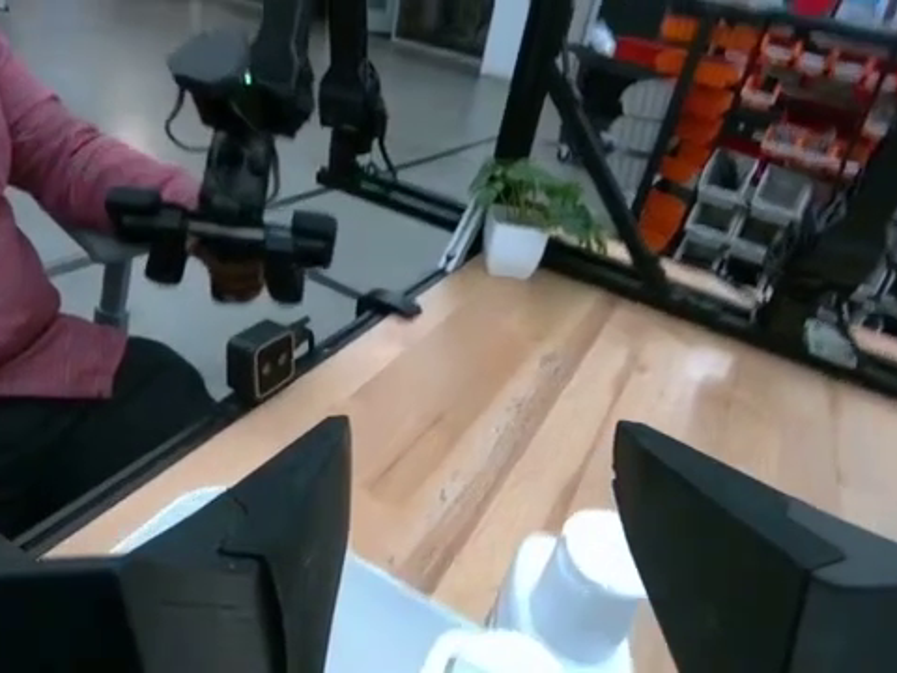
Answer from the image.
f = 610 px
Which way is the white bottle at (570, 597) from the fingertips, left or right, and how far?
26 mm to the right
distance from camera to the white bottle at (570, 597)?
155 mm
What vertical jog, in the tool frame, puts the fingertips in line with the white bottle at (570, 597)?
59 mm down
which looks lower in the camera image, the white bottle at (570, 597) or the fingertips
the white bottle at (570, 597)
